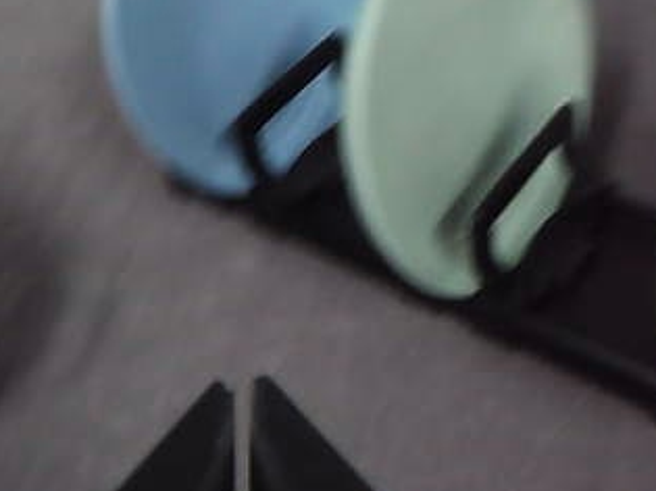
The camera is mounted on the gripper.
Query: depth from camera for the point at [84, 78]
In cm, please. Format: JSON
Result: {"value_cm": 69.6}
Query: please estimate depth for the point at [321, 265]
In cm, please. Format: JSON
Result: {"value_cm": 54.3}
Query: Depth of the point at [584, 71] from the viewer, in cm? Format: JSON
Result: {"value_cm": 52.9}
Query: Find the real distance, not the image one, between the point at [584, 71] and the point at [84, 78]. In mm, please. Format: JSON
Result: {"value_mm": 367}
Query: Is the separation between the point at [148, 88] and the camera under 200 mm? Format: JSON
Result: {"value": false}
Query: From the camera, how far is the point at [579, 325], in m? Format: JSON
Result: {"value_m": 0.493}
